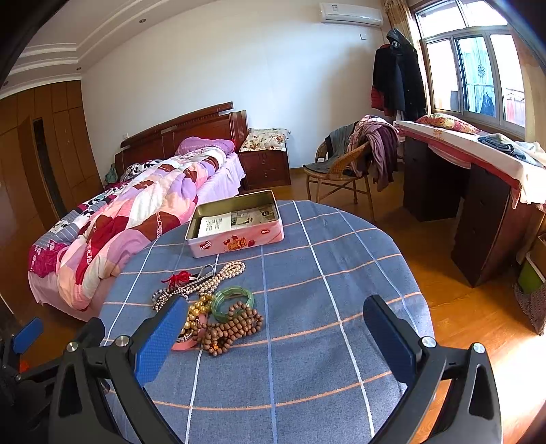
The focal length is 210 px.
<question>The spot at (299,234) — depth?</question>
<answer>0.42 metres</answer>
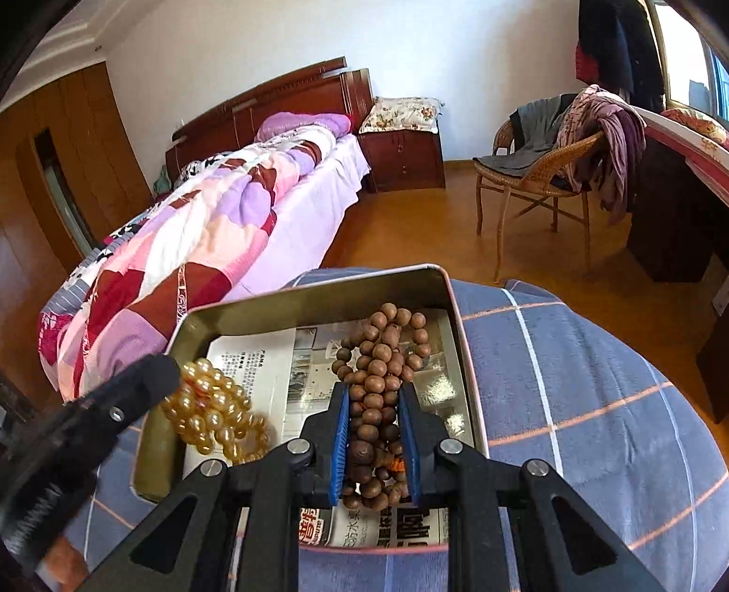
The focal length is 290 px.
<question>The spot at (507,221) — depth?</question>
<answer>1.33 metres</answer>
